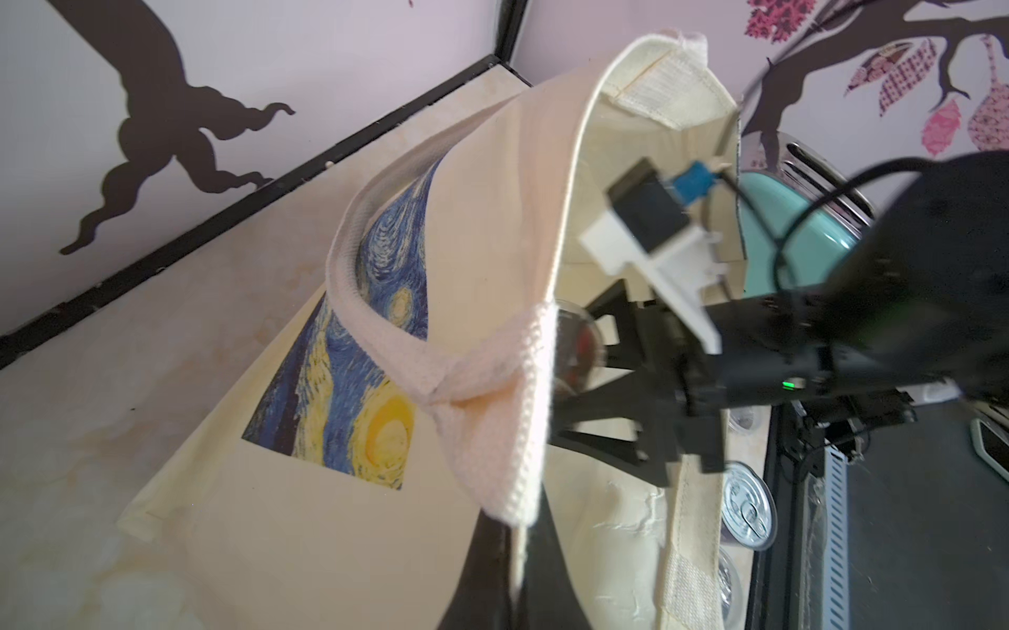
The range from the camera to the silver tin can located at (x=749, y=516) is 353 mm.
